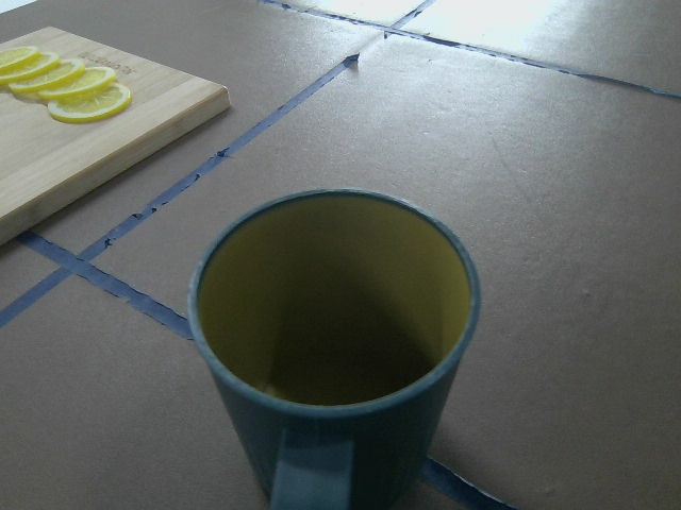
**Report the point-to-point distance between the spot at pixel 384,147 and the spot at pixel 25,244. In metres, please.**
0.241 meters

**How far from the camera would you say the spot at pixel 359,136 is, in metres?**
0.373 meters

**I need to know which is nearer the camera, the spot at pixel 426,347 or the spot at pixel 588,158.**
the spot at pixel 426,347

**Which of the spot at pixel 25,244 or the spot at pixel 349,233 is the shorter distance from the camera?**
the spot at pixel 349,233

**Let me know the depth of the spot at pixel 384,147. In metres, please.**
0.362 meters

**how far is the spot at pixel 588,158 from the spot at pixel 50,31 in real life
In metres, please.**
0.503 meters

